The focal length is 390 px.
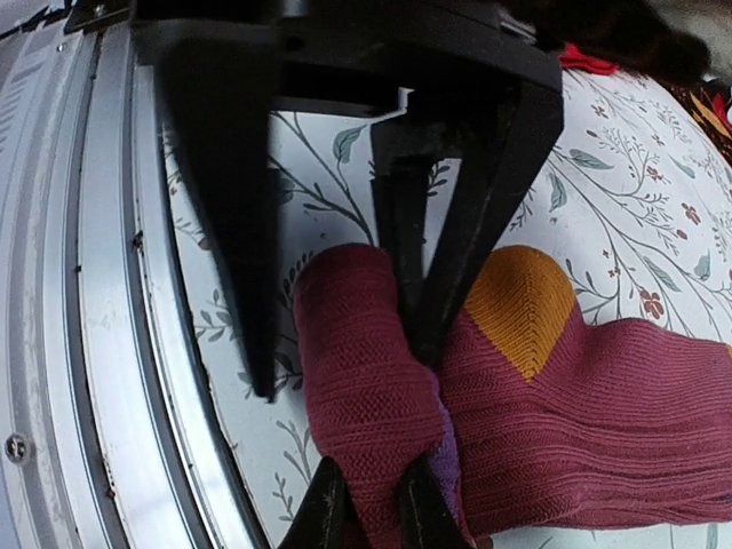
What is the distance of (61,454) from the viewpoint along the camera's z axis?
0.092 meters

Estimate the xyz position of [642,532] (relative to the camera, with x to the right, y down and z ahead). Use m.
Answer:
(0.104, 0.099, 0.100)

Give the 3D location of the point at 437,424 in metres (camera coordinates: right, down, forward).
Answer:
(0.017, 0.036, 0.087)

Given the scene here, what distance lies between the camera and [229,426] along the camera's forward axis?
109mm

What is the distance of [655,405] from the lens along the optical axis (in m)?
0.114

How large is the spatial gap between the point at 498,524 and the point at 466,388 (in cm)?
4.3

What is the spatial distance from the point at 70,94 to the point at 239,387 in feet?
0.694

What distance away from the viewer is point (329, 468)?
78 millimetres

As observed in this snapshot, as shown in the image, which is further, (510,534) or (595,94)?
(595,94)

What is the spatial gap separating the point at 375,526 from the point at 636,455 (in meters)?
0.100

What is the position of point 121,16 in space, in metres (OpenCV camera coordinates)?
(-0.196, -0.203, 0.221)

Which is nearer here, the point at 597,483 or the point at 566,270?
the point at 597,483

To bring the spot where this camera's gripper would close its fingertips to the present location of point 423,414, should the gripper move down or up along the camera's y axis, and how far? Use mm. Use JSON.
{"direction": "up", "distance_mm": 20}

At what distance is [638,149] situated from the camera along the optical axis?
20.7cm

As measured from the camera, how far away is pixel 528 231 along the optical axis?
0.518 feet

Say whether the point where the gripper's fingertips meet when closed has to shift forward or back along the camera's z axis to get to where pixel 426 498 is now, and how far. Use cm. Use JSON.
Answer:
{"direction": "back", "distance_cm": 2.5}

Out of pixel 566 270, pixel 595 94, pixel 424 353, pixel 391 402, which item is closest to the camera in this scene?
pixel 391 402

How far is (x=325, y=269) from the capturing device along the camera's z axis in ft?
0.320

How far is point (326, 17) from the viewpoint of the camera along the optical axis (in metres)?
0.052

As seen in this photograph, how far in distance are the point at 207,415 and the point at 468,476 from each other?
0.265 feet

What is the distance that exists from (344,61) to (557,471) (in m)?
0.118

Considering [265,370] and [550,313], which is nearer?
[265,370]

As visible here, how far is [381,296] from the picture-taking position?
0.096m

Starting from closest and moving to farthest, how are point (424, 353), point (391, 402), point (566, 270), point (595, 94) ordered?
point (391, 402) → point (424, 353) → point (566, 270) → point (595, 94)

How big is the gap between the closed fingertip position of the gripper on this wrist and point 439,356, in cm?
4.0

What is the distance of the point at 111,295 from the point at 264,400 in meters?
0.071

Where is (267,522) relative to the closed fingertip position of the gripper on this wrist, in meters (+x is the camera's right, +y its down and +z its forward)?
(-0.031, 0.021, 0.003)
